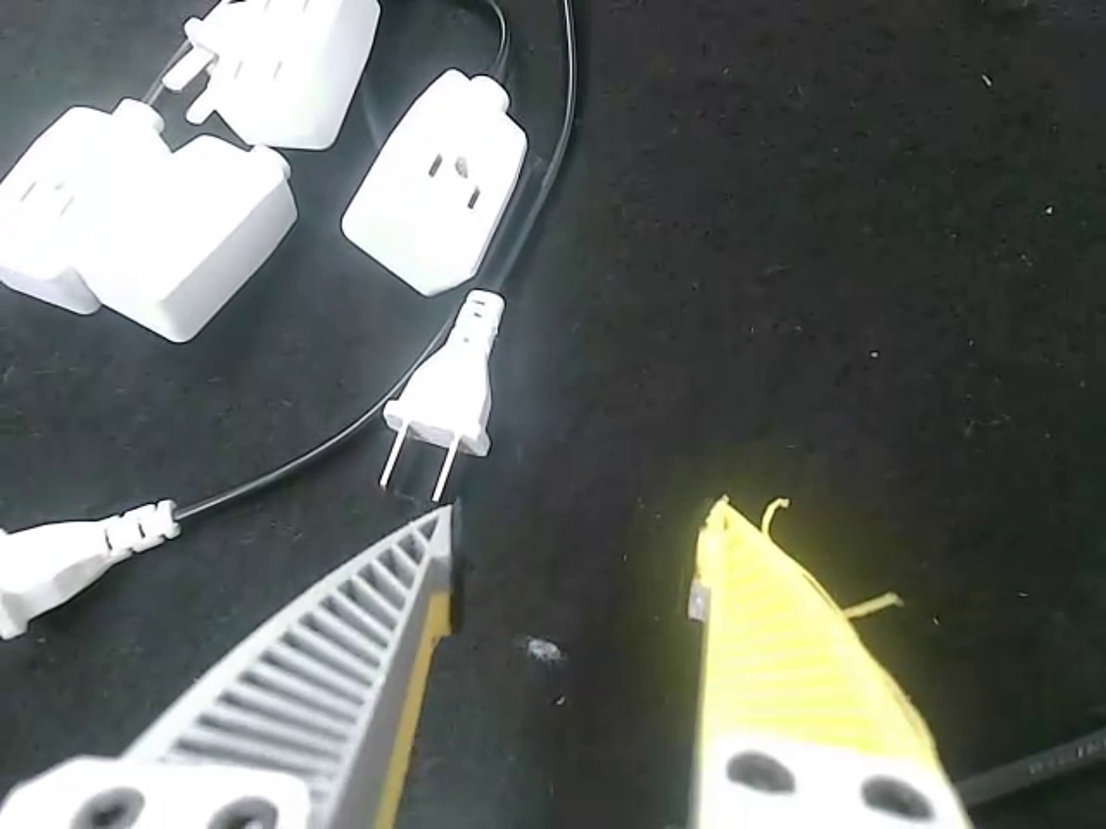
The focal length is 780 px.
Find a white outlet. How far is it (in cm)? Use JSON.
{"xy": [436, 182], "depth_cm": 18.4}
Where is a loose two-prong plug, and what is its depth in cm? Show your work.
Location: (441, 394)
Opposite edges: (403, 390), (489, 399)
Size in the image = √((489 - 403)² + (399 - 390)²) = 86 px
Real size ≈ 2.0 cm
Depth = focal length × real size / size in the image = 780 × 2.0 / 86 = 18.1 cm
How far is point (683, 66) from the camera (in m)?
0.231
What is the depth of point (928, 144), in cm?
21.6
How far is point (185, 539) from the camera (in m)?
0.180
